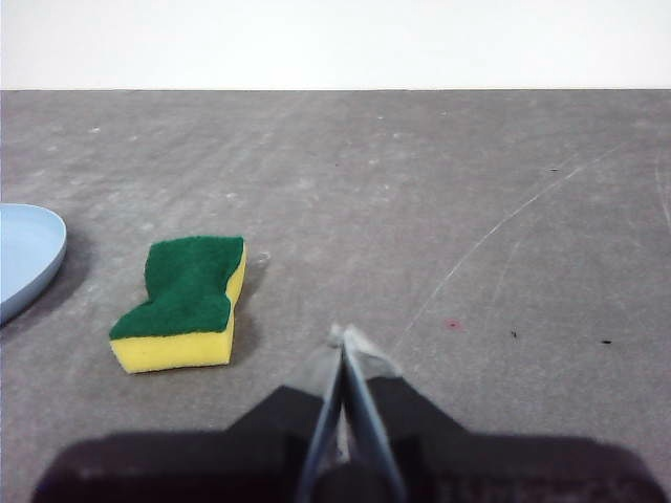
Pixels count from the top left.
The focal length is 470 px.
Should the end effector go left or right so it's aligned with the sponge at (x=188, y=302)?
Answer: left
What is the projected distance from the fingertips to the sponge at (x=188, y=302) along the approach direction?
Answer: 0.141 m
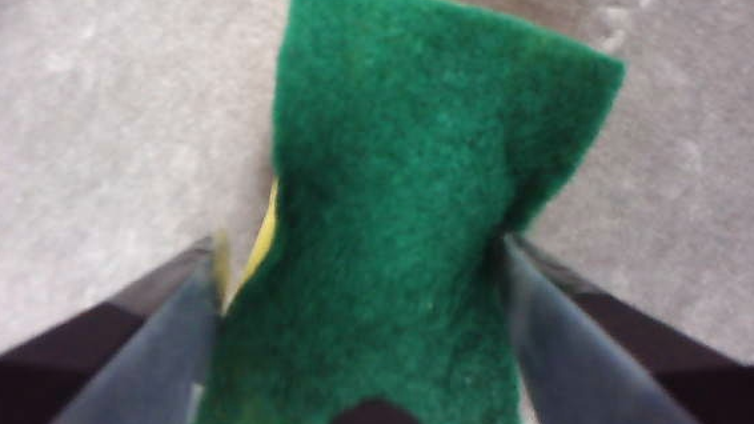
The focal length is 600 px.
Should the end effector go left or right so it's aligned with the cloth at (x=421, y=214)?
Answer: right
